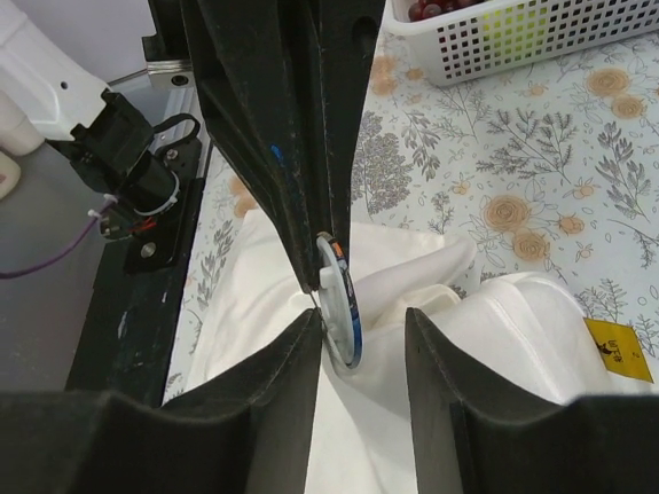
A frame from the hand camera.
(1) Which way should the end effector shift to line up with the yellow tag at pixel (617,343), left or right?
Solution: Right, I think.
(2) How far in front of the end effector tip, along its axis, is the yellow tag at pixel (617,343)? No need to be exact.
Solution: Something like 5 cm.
